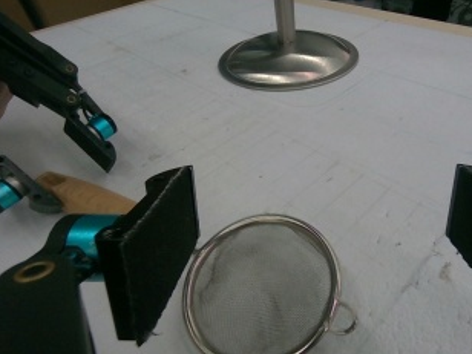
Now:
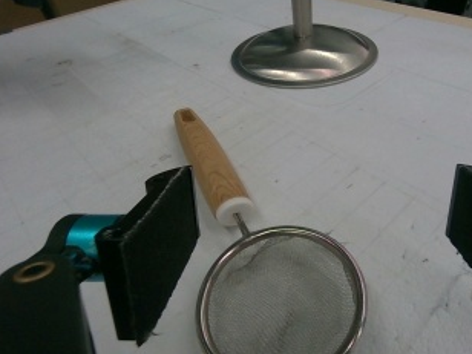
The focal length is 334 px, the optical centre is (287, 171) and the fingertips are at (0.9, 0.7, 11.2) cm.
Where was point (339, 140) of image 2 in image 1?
[320, 137]
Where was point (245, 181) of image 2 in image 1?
[231, 177]
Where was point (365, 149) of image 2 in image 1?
[345, 145]
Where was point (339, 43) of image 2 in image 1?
[322, 48]
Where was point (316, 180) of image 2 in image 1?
[298, 174]
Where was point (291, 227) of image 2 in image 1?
[275, 216]
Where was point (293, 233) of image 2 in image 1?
[276, 222]
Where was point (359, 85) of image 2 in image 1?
[340, 86]
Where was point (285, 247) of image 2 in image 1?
[268, 235]
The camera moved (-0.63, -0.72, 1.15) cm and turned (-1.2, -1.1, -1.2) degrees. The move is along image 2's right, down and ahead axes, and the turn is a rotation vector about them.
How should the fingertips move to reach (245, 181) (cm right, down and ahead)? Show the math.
Match in image 1: (231, 177)
Lens distortion: small
Without the rotation = (231, 177) rotated by (1.2, 1.1, 1.2) degrees = (238, 169)
Disparity in y = 169 - 181 = -12 px
Pixels from centre = 169 - 171 = -2 px
Depth = (focal length * move down - pixels from centre * move ahead) / disparity = (334 * (-0.72) - (-2) * 1.15) / (-12) = (-240.48 - (-2.3)) / (-12) = -238.18 / (-12) = 19.8 cm
Right of the camera = (x - centre x) * depth / focal length = (245 - 287) * 19.8 / 334 = -2.5 cm
Down from the camera = (y - centre y) * depth / focal length = (181 - 171) * 19.8 / 334 = 0.6 cm
Offset = (right, down, depth) - fingertips = (-2.5, 0.6, 19.8) - (0.9, 0.7, 11.2) = (-3.4, -0.1, 8.6) cm
Between the fingers? no
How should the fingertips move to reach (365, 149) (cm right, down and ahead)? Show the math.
Match in image 1: (345, 145)
Lens distortion: small
Without the rotation = (345, 145) rotated by (1.2, 1.1, 1.2) degrees = (352, 139)
Disparity in x = 352 - 365 = -13 px
Pixels from centre = 352 - 287 = 65 px
Depth = (focal length * move right - pixels from centre * move ahead) / disparity = (334 * (-0.63) - 65 * 1.15) / (-13) = (-210.42 - 74.75) / (-13) = -285.17 / (-13) = 21.9 cm
Right of the camera = (x - centre x) * depth / focal length = (365 - 287) * 21.9 / 334 = 5.1 cm
Down from the camera = (y - centre y) * depth / focal length = (149 - 171) * 21.9 / 334 = -1.4 cm
Offset = (right, down, depth) - fingertips = (5.1, -1.4, 21.9) - (0.9, 0.7, 11.2) = (4.2, -2.1, 10.7) cm
Between the fingers? no
